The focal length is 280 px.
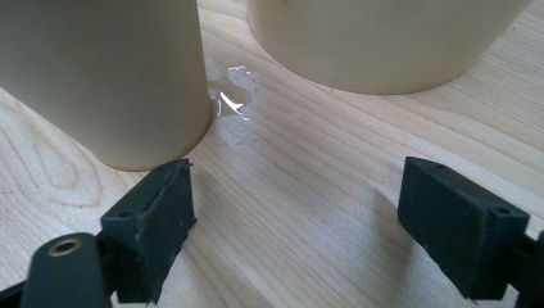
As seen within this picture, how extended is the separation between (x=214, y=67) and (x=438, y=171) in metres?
0.110

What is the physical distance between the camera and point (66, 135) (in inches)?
4.73

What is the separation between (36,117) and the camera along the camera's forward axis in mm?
125

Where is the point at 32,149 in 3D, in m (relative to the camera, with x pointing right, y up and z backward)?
(-0.101, 0.002, -0.117)

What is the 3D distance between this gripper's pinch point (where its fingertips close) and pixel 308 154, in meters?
0.010

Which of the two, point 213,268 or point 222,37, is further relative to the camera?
point 222,37

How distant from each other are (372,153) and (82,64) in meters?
0.102

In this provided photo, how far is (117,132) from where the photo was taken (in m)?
0.087

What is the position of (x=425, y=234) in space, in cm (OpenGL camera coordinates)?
(4.2, -2.2, -7.5)

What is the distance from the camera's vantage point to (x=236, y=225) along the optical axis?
101 mm

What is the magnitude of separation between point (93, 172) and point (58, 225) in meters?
0.022

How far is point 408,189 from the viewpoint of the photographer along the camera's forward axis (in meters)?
0.083

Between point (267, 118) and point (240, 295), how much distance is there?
7.1 cm

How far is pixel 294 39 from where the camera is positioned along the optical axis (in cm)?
12.3

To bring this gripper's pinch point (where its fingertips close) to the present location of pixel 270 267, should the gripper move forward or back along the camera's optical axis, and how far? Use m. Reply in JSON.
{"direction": "back", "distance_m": 0.018}

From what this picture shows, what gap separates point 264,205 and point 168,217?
0.040 metres

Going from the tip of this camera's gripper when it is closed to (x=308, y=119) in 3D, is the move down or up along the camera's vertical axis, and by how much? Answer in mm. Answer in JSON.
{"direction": "up", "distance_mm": 22}

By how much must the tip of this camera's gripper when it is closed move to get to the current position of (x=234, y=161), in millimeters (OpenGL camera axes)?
(-24, 4, -2)

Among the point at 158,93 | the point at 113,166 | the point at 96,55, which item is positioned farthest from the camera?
the point at 113,166

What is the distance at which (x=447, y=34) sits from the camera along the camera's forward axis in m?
0.103

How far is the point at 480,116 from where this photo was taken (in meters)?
0.125

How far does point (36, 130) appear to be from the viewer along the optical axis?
4.79 inches

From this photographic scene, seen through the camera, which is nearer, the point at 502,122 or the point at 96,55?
the point at 96,55

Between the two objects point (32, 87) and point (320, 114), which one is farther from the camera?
point (320, 114)

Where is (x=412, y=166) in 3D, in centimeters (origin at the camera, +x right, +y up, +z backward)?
(4.1, -0.4, -8.1)

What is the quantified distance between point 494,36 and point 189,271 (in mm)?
151

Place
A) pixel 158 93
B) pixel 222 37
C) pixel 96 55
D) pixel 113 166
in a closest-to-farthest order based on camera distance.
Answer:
pixel 96 55 < pixel 158 93 < pixel 113 166 < pixel 222 37
